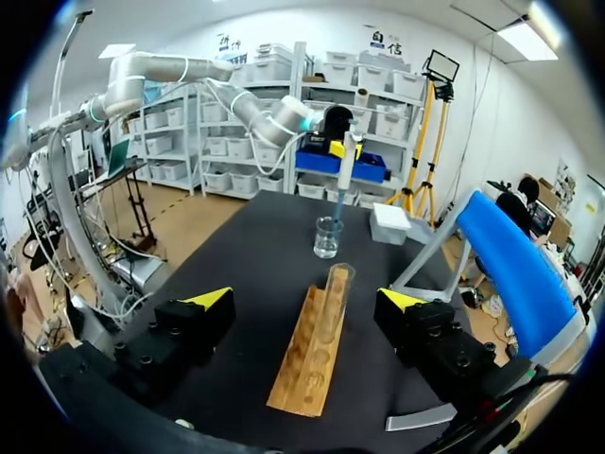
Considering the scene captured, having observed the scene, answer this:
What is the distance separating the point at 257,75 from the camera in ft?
5.036

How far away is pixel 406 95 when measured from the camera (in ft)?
4.349

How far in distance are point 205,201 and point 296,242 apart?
7.014 ft

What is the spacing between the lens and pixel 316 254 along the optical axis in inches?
19.22

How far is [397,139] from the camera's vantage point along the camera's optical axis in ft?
5.119

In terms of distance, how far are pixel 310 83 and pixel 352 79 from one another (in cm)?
44.9

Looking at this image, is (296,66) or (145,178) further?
(145,178)

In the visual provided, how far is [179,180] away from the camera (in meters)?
2.530

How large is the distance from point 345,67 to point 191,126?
1.995 metres

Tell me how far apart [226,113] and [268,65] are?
29.24 inches

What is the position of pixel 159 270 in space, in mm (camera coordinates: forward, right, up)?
(885, -838, -280)

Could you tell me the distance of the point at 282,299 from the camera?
1.198 ft

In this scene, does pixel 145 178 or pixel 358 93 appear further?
pixel 145 178

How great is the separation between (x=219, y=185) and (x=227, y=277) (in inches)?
81.90

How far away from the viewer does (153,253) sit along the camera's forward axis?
54.65 inches

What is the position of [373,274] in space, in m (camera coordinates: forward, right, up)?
(0.439, 0.158, -0.126)

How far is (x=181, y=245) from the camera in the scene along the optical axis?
5.092ft

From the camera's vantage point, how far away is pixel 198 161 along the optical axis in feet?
7.594

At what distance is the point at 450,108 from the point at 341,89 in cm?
137.4

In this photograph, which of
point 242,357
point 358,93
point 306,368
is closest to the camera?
point 306,368

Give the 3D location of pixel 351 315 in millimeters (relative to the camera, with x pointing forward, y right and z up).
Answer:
(340, 84, -178)

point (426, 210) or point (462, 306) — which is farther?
point (426, 210)

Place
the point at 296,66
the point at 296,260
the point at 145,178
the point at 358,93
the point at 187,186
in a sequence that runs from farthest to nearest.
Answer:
the point at 145,178 > the point at 187,186 > the point at 296,66 > the point at 358,93 > the point at 296,260
